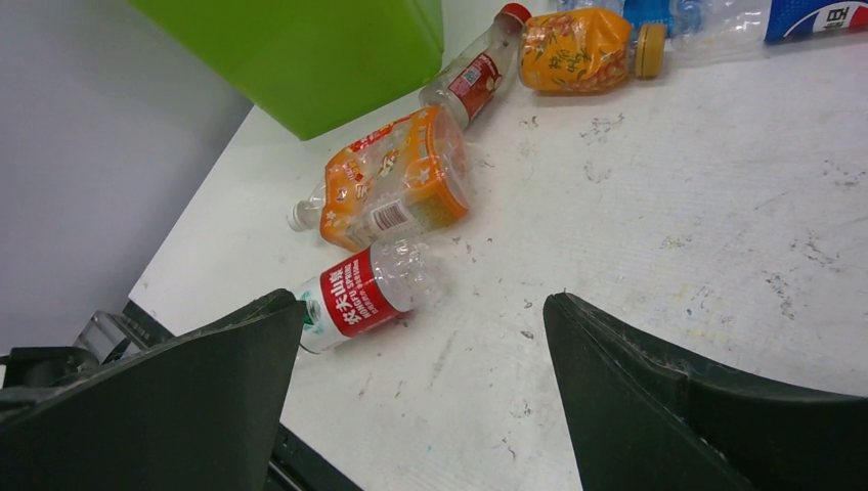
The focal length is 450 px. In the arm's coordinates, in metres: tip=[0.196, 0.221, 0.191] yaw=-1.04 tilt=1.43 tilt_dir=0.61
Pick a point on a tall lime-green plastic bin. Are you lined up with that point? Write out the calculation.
Tall lime-green plastic bin: at (323, 58)
Going straight down, the gripper lands at: (567, 402)
Error right in the picture ~ -0.187 m
Error up in the picture ~ 0.368 m
Picture right, in the arm's axes = (cos(yaw), sin(yaw)) = (cos(-1.04), sin(-1.04)) = (0.506, -0.862)
Picture up, in the arm's axes = (-sin(yaw), cos(yaw)) = (0.862, 0.506)
Move = error right * picture right + error up * picture up = -0.187 * (0.506, -0.862) + 0.368 * (0.862, 0.506) = (0.223, 0.347) m
Target = tip + move = (0.196, 0.221) + (0.223, 0.347) = (0.419, 0.568) m
Distance to move = sqrt(0.223**2 + 0.347**2) = 0.412 m
Lined up (within 0.02 m)? 0.412 >= 0.02, so no
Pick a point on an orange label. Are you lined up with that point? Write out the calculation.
Orange label: at (573, 53)
Going straight down, the gripper lands at: (567, 402)
Error right in the picture ~ 0.060 m
Error up in the picture ~ 0.271 m
Picture right, in the arm's axes = (cos(yaw), sin(yaw)) = (cos(-1.04), sin(-1.04)) = (0.506, -0.862)
Picture up, in the arm's axes = (-sin(yaw), cos(yaw)) = (0.862, 0.506)
Move = error right * picture right + error up * picture up = 0.060 * (0.506, -0.862) + 0.271 * (0.862, 0.506) = (0.264, 0.085) m
Target = tip + move = (0.196, 0.221) + (0.264, 0.085) = (0.460, 0.306) m
Distance to move = sqrt(0.264**2 + 0.085**2) = 0.277 m
Lined up (within 0.02 m)? 0.277 >= 0.02, so no
